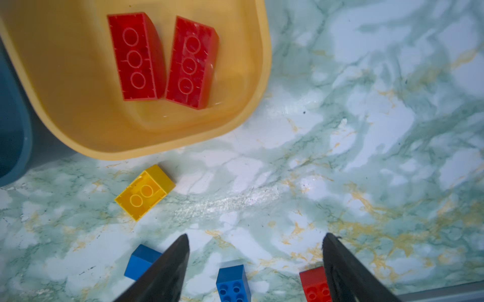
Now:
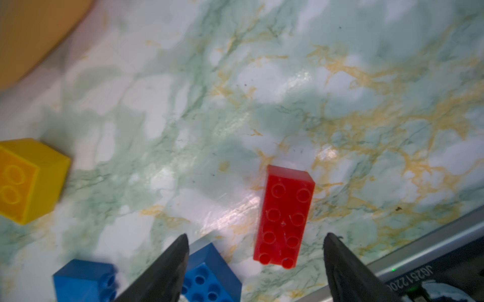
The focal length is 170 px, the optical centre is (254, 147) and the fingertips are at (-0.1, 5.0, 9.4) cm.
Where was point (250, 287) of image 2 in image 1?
[255, 299]
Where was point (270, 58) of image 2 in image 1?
[323, 177]
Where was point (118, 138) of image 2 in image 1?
[211, 183]
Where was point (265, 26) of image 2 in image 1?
[328, 161]
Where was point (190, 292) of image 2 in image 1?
[225, 294]
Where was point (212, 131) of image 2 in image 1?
[273, 201]
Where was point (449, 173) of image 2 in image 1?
[394, 272]
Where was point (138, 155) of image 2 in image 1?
[220, 198]
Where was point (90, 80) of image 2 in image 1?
[211, 145]
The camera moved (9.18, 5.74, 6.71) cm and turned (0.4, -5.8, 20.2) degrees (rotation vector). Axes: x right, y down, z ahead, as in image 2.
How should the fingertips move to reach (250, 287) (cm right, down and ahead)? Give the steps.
Match in image 1: (255, 299)
Lens distortion: small
With the camera's turn undone = (255, 299) rotated by (-0.4, 5.8, -20.2) degrees = (326, 291)
Shift in x = 326 - 250 = 76 px
Pixels from centre = 326 - 254 = 72 px
Depth = (focal length × move right - pixels from centre × move ahead) / shift = (170 × 9.18 - 72 × 6.71) / 76 = (1560.6 - 483.12) / 76 = 1077.48 / 76 = 14.2 cm
Right of the camera ≈ -0.4 cm
Down from the camera ≈ 11.1 cm
From the fingertips = (right, down, depth) - fingertips = (-0.4, 11.1, 14.2) - (-0.1, 5.0, 9.4) = (-0.3, 6.1, 4.8) cm
Would closing now pinch that exact spot? no
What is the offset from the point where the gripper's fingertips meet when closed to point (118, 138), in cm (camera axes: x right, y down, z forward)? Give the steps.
Match in image 1: (211, 183)
Lens distortion: small
With the camera's turn undone = (211, 183) rotated by (-0.4, 5.8, -20.2) degrees = (243, 193)
Shift in x = 243 - 118 = 125 px
Pixels from centre = 243 - 254 = -11 px
Depth = (focal length × move right - pixels from centre × move ahead) / shift = (170 × 9.18 - (-11) × 6.71) / 125 = (1560.6 - (-73.81)) / 125 = 1634.41 / 125 = 13.1 cm
Right of the camera = (x - centre x) × depth / focal length = (118 - 254) × 13.1 / 170 = -10.5 cm
Down from the camera = (y - centre y) × depth / focal length = (138 - 147) × 13.1 / 170 = -0.7 cm
From the fingertips = (right, down, depth) - fingertips = (-10.5, -0.7, 13.1) - (-0.1, 5.0, 9.4) = (-10.4, -5.7, 3.7) cm
Would closing now pinch that exact spot? no
